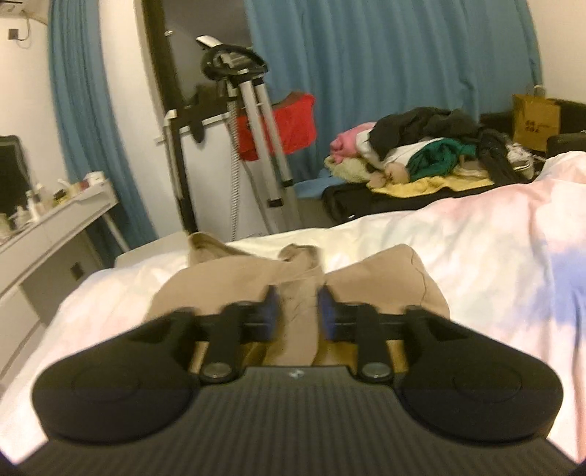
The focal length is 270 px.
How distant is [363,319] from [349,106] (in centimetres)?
122.0

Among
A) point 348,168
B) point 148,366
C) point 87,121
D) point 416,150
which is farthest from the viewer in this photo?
point 87,121

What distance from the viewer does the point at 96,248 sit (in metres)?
1.560

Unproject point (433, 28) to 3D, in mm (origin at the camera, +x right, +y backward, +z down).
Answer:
(635, -900, -950)

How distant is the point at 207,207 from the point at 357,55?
1.146m

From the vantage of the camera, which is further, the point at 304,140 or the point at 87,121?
the point at 87,121

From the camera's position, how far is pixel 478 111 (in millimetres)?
1074

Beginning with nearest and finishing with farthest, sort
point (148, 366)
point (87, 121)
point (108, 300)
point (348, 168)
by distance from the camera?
point (148, 366), point (108, 300), point (348, 168), point (87, 121)

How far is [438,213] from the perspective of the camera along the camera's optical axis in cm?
33.2

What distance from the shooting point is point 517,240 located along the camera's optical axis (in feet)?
0.779

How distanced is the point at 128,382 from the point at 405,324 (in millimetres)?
81

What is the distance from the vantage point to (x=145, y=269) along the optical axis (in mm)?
354

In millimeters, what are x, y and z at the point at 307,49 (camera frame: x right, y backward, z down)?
(40, -1034, -817)

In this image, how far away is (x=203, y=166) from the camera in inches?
56.38

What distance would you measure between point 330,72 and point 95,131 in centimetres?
153.8

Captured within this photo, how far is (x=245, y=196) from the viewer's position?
1.476 m

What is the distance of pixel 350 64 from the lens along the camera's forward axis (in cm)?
105.0

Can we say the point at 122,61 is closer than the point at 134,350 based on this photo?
No

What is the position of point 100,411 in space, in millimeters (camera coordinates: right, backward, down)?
(-46, -40, 42)

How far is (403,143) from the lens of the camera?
34.90 inches

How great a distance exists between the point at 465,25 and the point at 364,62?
24.05 inches

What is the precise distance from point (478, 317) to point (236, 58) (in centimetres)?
95.0
